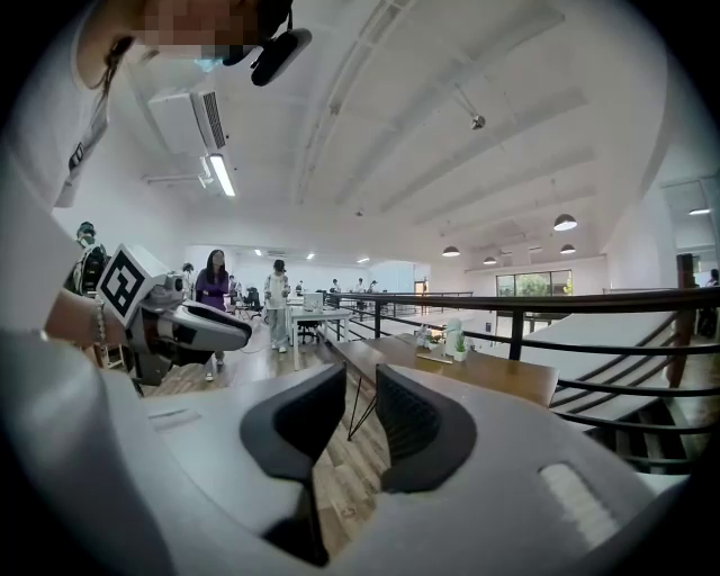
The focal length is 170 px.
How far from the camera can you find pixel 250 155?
2312 mm

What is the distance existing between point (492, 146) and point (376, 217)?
3.278 metres

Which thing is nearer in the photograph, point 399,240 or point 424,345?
point 424,345

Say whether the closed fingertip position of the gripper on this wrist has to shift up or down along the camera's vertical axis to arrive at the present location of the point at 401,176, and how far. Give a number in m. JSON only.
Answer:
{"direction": "up", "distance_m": 2.419}

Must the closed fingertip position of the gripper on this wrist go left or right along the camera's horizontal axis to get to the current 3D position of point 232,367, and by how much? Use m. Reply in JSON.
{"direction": "left", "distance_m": 1.798}

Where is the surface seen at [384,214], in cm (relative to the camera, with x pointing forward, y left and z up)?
(475.8, -71.6, 204.3)

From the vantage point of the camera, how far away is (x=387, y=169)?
10.174ft

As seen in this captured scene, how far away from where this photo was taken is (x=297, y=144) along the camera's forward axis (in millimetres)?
2265

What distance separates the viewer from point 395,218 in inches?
190.85

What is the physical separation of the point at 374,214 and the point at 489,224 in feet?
11.001

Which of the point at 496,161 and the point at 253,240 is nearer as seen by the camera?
the point at 496,161

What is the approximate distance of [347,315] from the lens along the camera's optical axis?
2.348 metres

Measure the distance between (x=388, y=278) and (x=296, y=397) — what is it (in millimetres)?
5078

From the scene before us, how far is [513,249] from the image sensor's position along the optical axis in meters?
4.127

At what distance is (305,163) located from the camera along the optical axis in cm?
263.7

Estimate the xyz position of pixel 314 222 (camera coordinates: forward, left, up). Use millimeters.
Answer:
(4259, 1194, 1627)

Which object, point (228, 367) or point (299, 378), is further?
point (228, 367)

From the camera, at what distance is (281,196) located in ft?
12.234

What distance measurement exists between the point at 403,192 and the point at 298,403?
4.608 metres

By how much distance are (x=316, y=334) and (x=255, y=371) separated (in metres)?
2.010

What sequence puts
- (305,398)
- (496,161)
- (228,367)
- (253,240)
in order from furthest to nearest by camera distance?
1. (253,240)
2. (496,161)
3. (228,367)
4. (305,398)

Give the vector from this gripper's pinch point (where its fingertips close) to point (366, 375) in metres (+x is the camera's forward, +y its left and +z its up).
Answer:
(0.513, -0.032, -0.305)

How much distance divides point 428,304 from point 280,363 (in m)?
2.241

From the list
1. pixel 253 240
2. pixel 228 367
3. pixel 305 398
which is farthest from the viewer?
pixel 253 240

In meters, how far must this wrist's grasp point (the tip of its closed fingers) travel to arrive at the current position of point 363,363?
0.695

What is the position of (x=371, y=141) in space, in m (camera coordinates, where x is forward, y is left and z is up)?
(2.394, -0.205, 2.432)

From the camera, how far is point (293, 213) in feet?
13.305
